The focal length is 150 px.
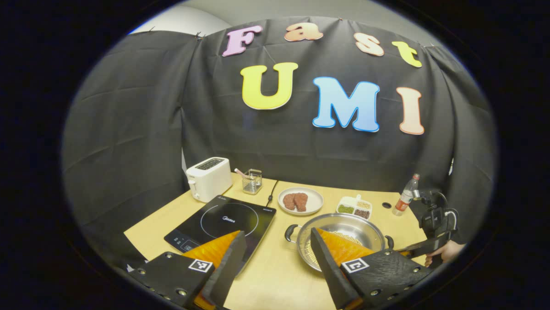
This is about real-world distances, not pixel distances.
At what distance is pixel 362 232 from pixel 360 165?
0.456 meters

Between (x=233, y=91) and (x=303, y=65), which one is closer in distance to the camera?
(x=303, y=65)

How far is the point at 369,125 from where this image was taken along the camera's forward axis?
2.103 feet

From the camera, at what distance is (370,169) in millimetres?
704

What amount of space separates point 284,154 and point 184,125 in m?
0.851

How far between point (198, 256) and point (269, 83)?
0.852 metres

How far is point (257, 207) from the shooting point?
0.536 meters

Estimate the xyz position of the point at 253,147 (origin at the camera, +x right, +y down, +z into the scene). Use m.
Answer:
(-0.128, -0.050, 0.883)

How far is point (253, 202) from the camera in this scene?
643 millimetres

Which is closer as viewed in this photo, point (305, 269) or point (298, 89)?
point (305, 269)

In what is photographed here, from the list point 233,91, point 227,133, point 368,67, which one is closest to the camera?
point 368,67

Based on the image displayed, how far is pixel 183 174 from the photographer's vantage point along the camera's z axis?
99.2 cm

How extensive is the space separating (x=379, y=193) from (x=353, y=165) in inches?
10.27

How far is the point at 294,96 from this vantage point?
28.34 inches

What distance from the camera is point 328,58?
58.9cm

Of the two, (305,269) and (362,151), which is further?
(362,151)

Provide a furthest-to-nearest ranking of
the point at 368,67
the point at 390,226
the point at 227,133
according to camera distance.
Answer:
the point at 227,133, the point at 368,67, the point at 390,226

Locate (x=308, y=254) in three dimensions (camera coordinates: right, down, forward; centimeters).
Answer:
(9.2, 31.1, 30.8)

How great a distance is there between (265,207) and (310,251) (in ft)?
0.888

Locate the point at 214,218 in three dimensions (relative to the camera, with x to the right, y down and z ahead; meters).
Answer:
(-0.219, 0.255, 0.448)

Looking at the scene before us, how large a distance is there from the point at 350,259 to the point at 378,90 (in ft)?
2.762

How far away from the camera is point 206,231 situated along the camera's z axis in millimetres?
375

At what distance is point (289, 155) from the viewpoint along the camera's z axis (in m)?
0.832
